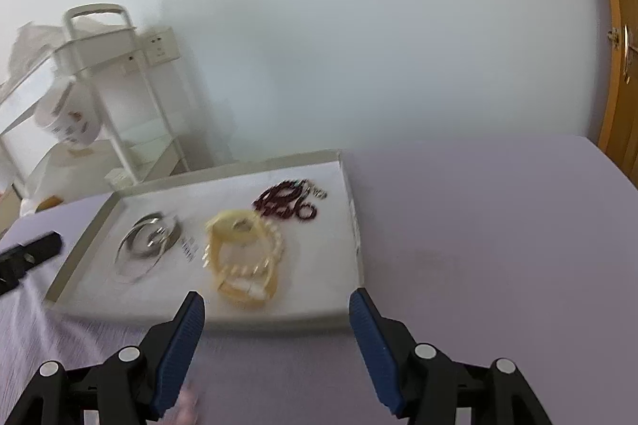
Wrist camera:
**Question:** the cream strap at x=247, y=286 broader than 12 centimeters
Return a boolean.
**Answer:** false

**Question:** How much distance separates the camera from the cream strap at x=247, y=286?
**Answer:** It's about 19.4 centimeters away.

